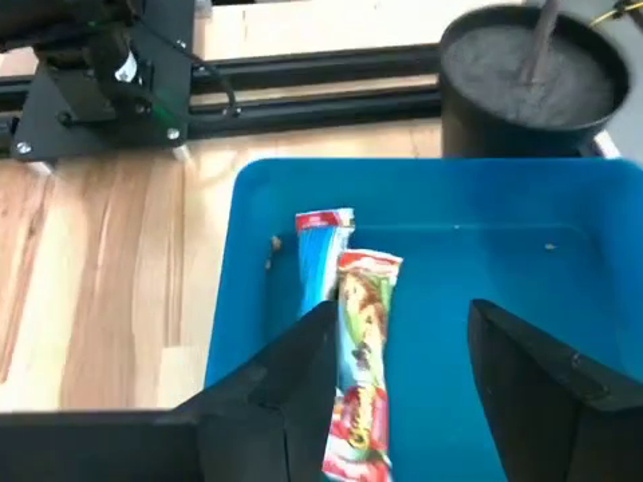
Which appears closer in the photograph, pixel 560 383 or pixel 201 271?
pixel 560 383

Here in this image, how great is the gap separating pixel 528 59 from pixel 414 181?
10.2 centimetres

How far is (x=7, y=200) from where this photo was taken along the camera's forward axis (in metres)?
0.345

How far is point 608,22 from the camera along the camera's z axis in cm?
180.2

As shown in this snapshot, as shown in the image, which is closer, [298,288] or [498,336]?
[498,336]

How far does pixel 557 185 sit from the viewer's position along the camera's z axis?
270 mm

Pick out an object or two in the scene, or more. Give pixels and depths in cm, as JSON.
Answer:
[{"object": "black pot", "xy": [536, 81], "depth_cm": 25.7}]

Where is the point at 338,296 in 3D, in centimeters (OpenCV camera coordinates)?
(1.1, 3.4, 26.4)

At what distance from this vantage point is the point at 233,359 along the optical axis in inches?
9.08

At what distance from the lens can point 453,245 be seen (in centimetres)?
30.5

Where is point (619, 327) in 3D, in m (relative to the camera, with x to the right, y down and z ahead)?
(0.193, 0.056, 0.263)

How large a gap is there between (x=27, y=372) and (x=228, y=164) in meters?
0.191

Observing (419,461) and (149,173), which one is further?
(149,173)

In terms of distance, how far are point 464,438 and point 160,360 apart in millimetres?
187

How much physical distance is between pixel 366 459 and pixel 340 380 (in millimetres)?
41

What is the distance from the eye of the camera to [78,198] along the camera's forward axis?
0.343m

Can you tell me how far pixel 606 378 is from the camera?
61mm

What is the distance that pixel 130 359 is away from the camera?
276mm
